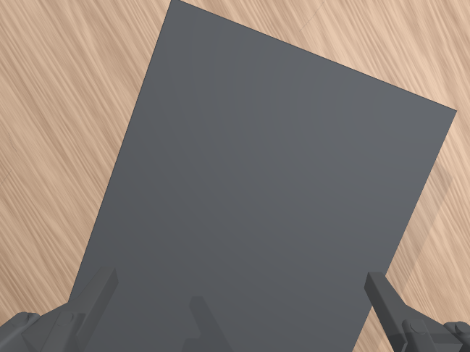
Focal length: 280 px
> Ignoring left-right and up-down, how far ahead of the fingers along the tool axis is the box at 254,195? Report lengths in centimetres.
5.1cm.
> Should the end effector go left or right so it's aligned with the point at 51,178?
Left.
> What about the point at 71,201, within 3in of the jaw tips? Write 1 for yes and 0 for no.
0
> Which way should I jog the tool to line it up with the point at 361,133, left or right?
Right.
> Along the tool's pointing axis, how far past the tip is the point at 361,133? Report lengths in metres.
0.065m.
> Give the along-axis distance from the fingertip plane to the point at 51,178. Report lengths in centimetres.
10.4cm.
